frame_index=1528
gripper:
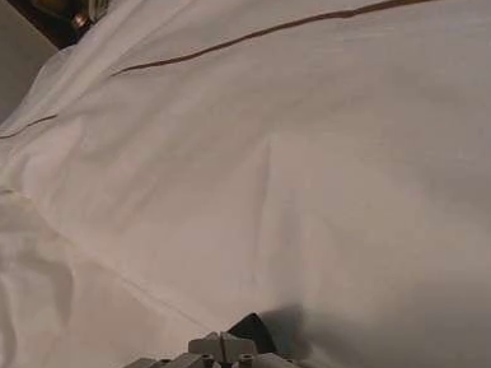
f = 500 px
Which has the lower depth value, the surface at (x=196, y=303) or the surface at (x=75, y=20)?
The surface at (x=196, y=303)
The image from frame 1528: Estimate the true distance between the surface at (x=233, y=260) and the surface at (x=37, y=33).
Approx. 351.0 centimeters
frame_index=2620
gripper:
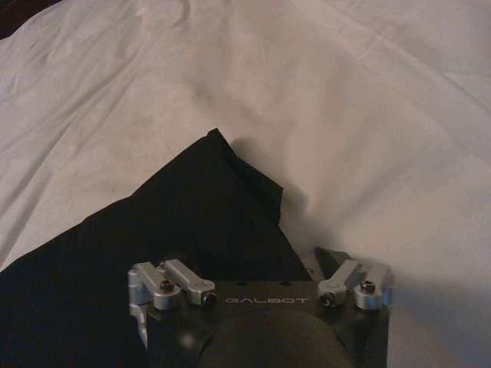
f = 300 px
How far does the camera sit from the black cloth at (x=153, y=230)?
Approx. 25.7 centimeters
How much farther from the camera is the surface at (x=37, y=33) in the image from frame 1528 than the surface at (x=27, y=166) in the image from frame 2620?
284.7 centimeters
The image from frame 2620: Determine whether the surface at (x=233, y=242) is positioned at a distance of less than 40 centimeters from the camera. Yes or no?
Yes
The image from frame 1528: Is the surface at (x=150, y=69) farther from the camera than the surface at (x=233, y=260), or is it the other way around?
The surface at (x=150, y=69)
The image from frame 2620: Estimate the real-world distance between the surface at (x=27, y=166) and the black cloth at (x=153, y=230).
Approx. 33.0 centimeters
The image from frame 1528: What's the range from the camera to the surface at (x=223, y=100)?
Approx. 31.3 centimeters
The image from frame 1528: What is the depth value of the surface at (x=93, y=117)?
Approx. 46.7 centimeters
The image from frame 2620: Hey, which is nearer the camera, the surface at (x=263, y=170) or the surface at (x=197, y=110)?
The surface at (x=263, y=170)
